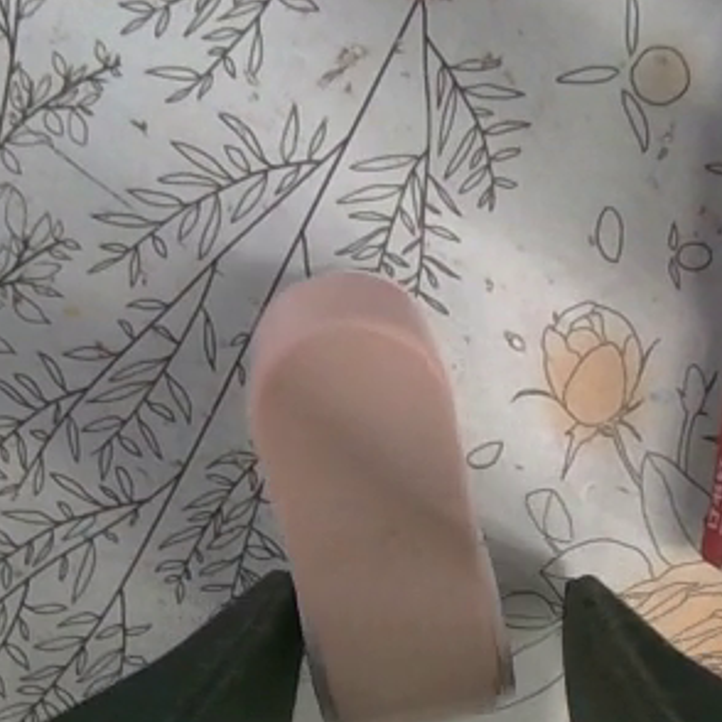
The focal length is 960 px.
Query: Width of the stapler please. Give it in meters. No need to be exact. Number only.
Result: 0.02
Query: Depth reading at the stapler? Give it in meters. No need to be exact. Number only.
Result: 0.11
